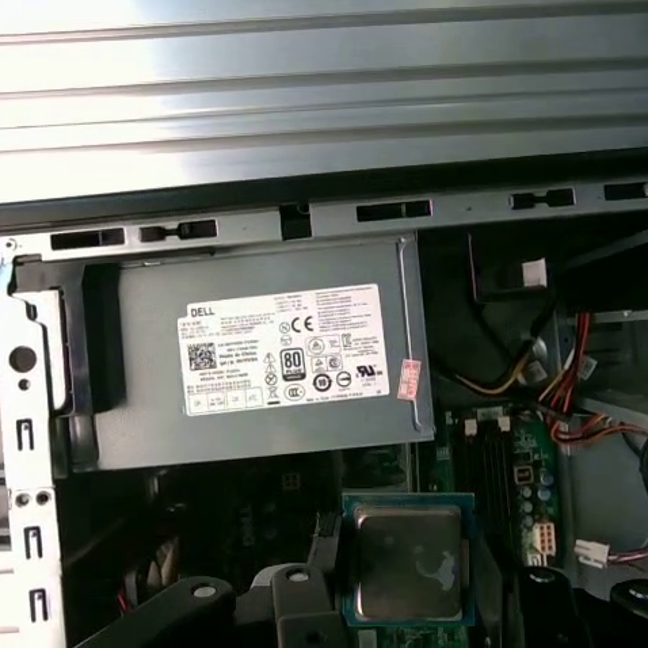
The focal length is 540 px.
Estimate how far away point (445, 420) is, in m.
0.347
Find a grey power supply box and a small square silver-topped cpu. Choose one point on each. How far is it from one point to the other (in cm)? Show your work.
Grey power supply box: at (286, 349), depth ≈ 20.4 cm
Small square silver-topped cpu: at (407, 567), depth ≈ 15.0 cm
Offset in the image plane ≈ 7.3 cm
Depth offset = 20.4 − 15.0 = 5.4 cm
Straight-line distance = √(offset in the image plane² + depth offset²) = √(7.3² + 5.4²) = 9.1 cm
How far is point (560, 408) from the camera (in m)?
0.309
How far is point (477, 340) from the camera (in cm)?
35.8
